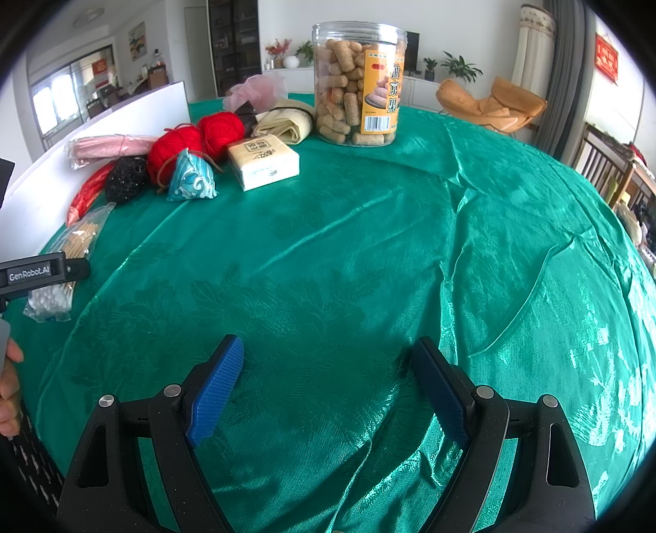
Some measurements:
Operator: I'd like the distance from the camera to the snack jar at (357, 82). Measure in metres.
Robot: 0.211 m from the camera.
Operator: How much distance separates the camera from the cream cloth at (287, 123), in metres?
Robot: The depth is 0.244 m.
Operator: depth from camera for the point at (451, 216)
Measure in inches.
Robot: It's about 7.2 in away.
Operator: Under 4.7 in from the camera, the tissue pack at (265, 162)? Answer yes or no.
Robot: No
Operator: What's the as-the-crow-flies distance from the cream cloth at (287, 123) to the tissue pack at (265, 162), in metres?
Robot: I get 0.087 m.
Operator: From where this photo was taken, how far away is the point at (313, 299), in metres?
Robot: 0.134 m from the camera.
